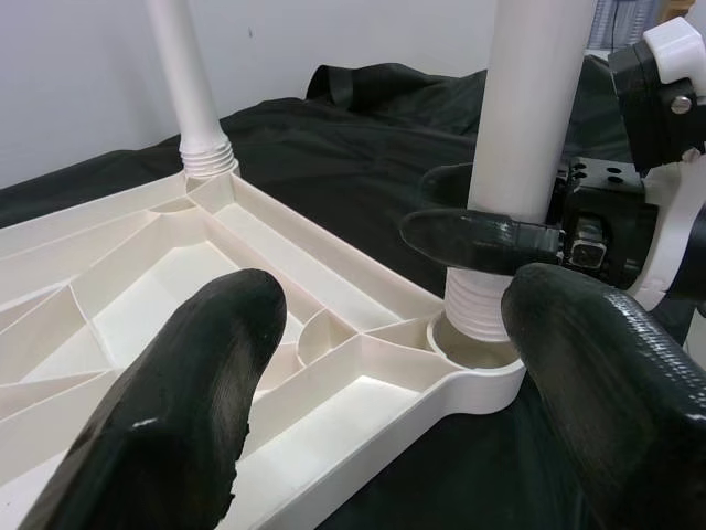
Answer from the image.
<question>How far into the scene is the surface at column 557, row 215, counting from the camera?</question>
<answer>Approx. 200 millimeters</answer>
<question>How far into the scene is the surface at column 260, row 170, counting from the camera?</question>
<answer>Approx. 456 millimeters</answer>
<question>How far into the scene is the surface at column 337, row 459, counting from the camera?</question>
<answer>Approx. 200 millimeters</answer>
<question>How far into the scene is the surface at column 285, row 142, counting from the camera?</question>
<answer>Approx. 510 millimeters</answer>
<question>How far into the scene is the surface at column 82, row 225, counting from the camera?</question>
<answer>Approx. 334 millimeters</answer>
<question>How far into the scene is the surface at column 650, row 271, counting from the camera?</question>
<answer>Approx. 174 millimeters</answer>
